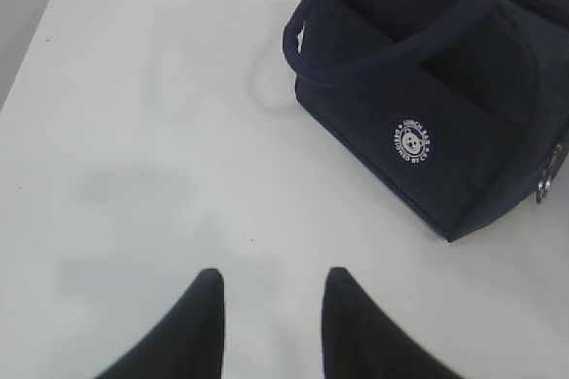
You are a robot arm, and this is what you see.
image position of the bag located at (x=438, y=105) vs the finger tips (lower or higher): Higher
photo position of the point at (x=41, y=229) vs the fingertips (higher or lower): Higher
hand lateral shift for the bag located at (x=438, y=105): Right 0.117 m
